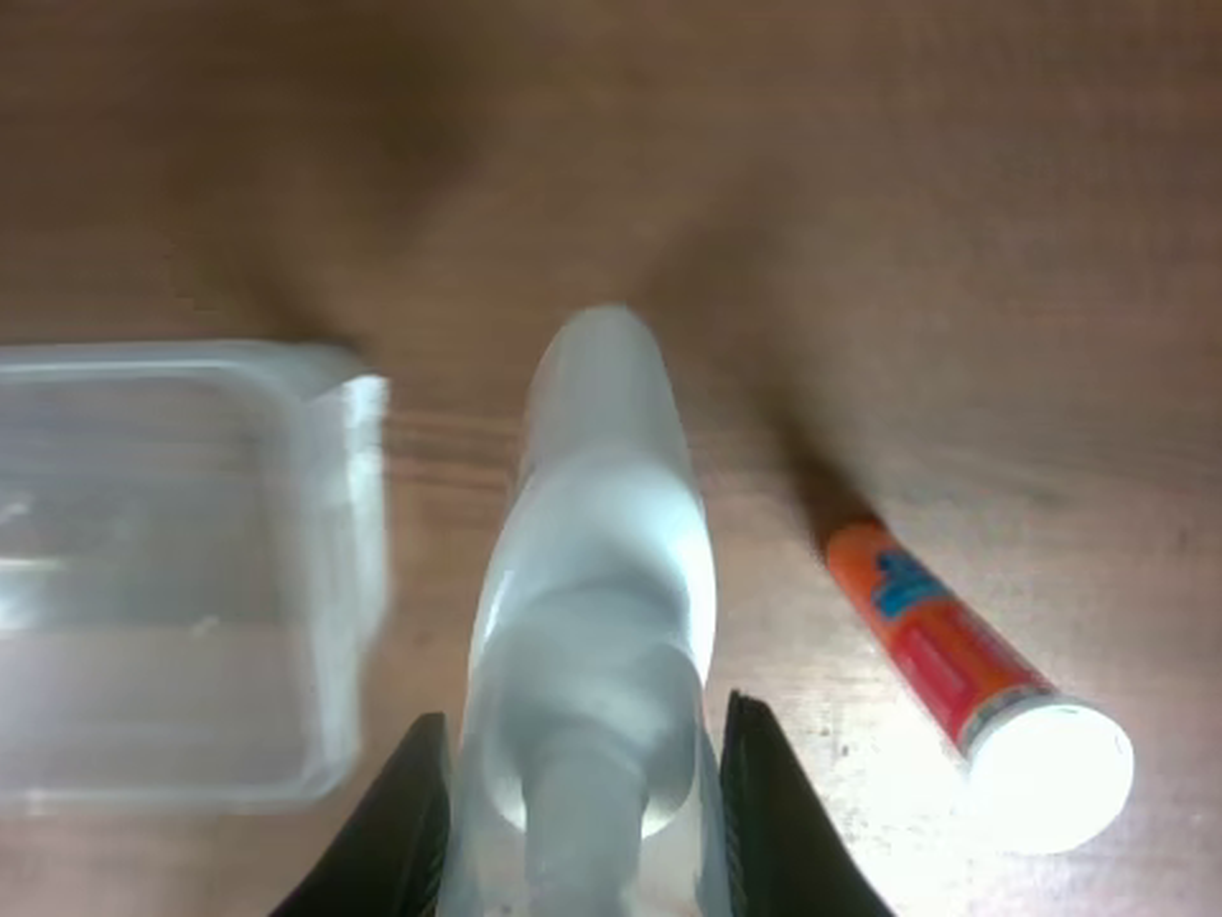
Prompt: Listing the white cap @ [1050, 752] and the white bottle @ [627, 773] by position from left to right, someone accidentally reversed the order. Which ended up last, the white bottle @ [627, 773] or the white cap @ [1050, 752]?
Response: the white bottle

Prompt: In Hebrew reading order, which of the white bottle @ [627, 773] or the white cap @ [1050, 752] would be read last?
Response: the white bottle

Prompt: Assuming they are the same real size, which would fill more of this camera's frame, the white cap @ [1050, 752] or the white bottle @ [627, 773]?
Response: the white bottle

